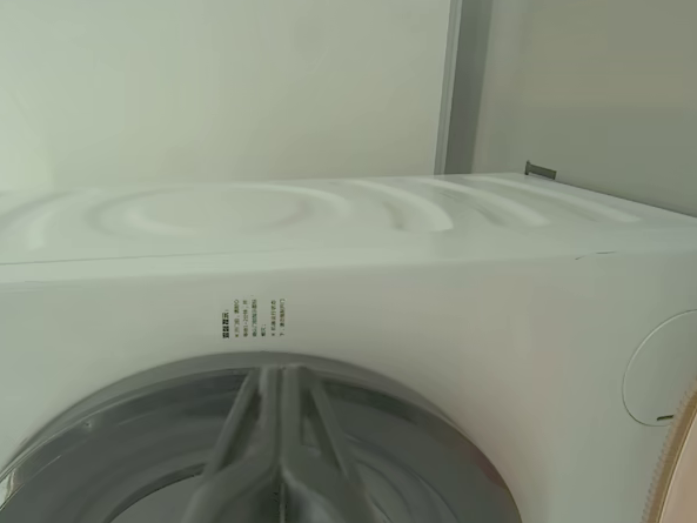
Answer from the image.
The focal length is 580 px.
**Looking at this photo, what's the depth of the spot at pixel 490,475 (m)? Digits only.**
0.46

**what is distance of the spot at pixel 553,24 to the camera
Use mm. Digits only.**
858

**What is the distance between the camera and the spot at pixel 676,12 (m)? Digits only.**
0.63

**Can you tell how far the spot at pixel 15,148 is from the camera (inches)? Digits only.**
36

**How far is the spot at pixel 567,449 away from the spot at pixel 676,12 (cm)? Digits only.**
44

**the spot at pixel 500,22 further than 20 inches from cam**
Yes

